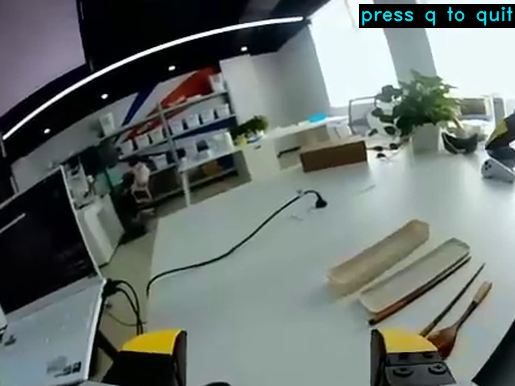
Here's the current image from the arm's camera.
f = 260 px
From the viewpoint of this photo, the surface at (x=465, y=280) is 29 cm away.
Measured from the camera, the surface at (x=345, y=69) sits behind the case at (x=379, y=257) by 315 cm.
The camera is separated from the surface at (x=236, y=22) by 370 cm.
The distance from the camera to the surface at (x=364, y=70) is 325 cm.
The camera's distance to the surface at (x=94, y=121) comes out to 480 cm.
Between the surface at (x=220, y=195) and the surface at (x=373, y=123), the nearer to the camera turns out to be the surface at (x=373, y=123).
